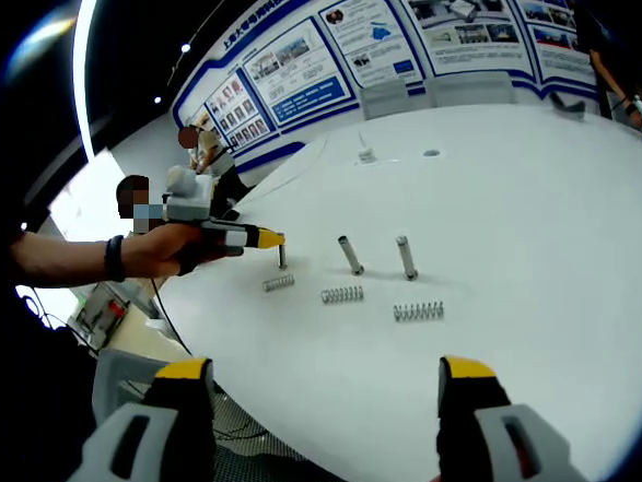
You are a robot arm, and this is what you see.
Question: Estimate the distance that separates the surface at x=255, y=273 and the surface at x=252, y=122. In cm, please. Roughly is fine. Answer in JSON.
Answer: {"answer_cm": 311}

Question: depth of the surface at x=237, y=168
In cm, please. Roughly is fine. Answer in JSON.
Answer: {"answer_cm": 375}

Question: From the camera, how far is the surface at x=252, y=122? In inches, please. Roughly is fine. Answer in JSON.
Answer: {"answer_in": 112}

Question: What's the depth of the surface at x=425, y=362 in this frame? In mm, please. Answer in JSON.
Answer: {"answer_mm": 172}

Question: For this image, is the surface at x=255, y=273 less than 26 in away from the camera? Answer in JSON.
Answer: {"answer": true}

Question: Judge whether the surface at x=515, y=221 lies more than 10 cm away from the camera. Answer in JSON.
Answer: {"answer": true}

